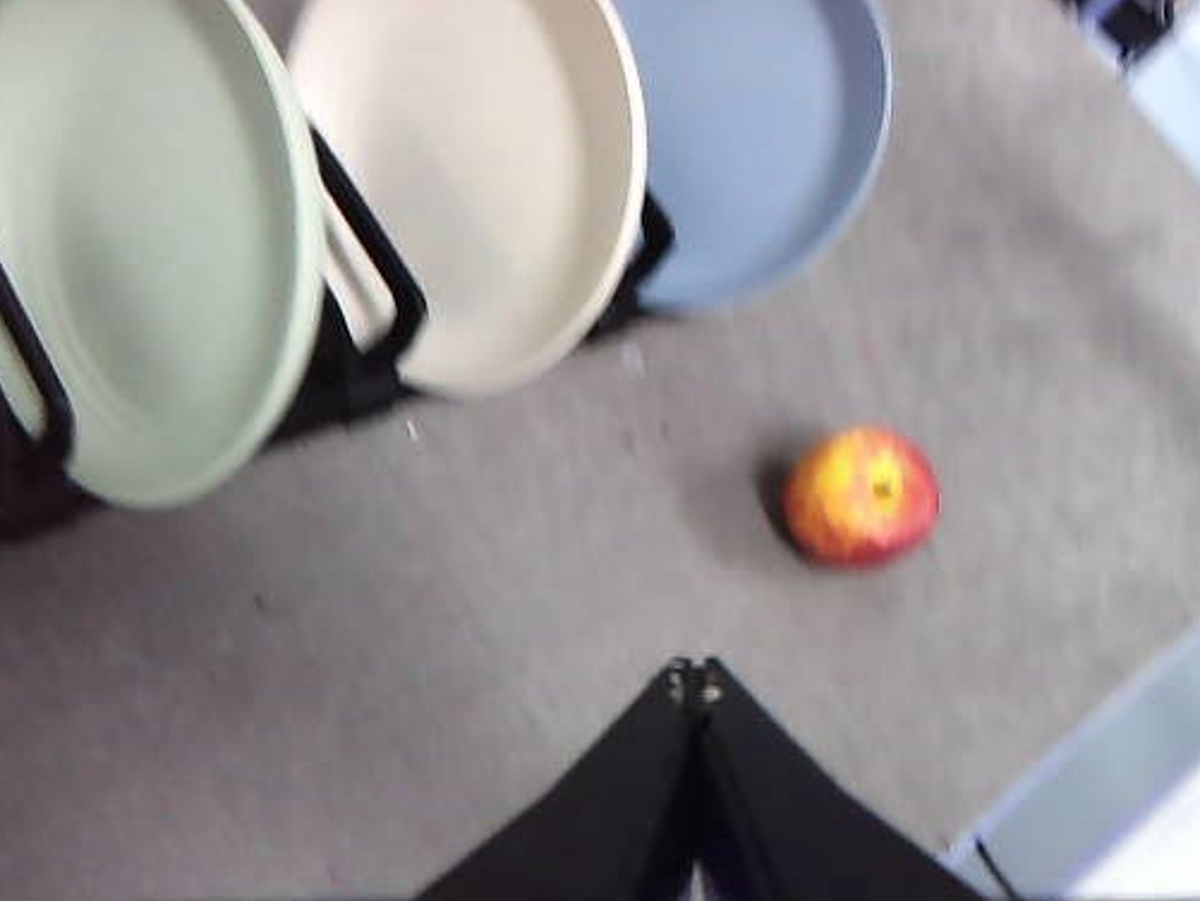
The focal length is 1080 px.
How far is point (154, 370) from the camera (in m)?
0.406
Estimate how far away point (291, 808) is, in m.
0.412
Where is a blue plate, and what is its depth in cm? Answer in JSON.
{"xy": [758, 37], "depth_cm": 54.4}
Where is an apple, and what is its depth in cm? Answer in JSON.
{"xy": [858, 499], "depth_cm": 51.5}
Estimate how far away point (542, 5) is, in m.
0.433
